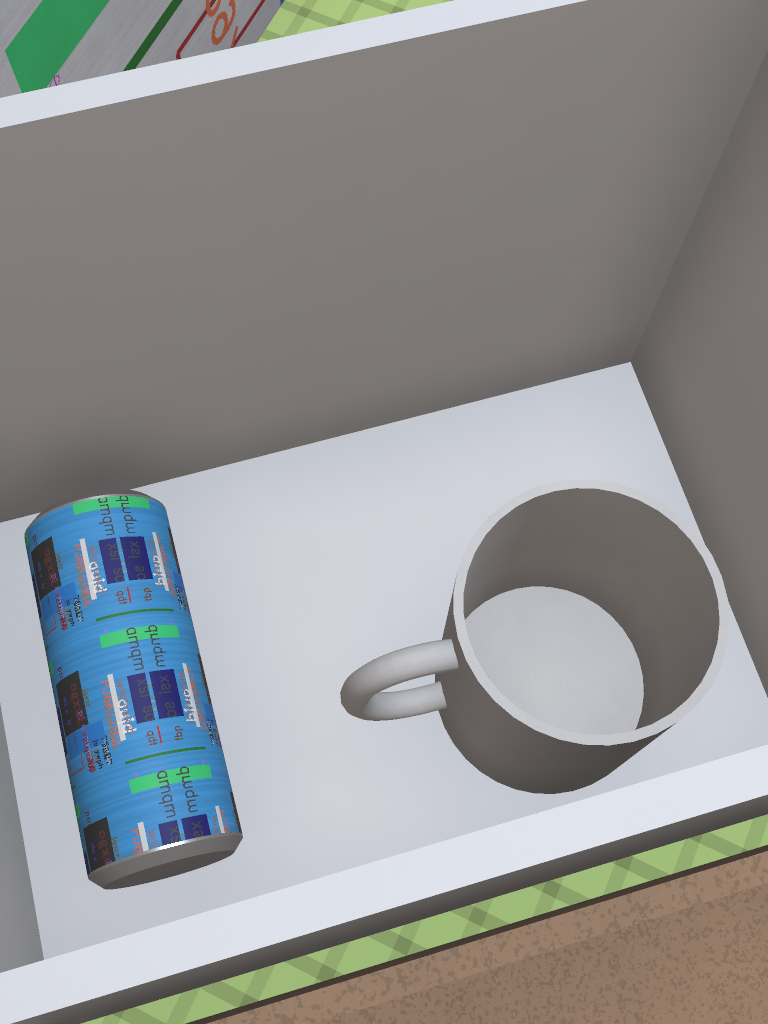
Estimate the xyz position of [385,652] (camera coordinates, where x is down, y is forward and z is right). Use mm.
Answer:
(54, 449, 1)

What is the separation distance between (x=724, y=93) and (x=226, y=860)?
305 millimetres

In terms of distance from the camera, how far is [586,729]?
0.435 m

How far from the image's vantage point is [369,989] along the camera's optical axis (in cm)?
25.1

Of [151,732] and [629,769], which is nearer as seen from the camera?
[151,732]

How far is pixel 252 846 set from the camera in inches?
16.64

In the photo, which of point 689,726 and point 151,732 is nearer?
point 151,732

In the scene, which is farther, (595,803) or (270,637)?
(270,637)

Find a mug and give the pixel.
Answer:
(564, 638)

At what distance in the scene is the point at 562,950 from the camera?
41.1 centimetres

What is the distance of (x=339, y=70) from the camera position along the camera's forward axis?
28.5 cm

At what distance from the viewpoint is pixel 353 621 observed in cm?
45.4

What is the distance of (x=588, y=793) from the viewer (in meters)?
0.431

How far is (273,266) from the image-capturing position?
0.355 m

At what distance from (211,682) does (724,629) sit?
0.647 feet

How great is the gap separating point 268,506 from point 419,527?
62mm

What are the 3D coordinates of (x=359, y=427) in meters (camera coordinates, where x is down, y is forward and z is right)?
(-0.035, 0.480, -0.010)

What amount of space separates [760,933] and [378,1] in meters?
0.452
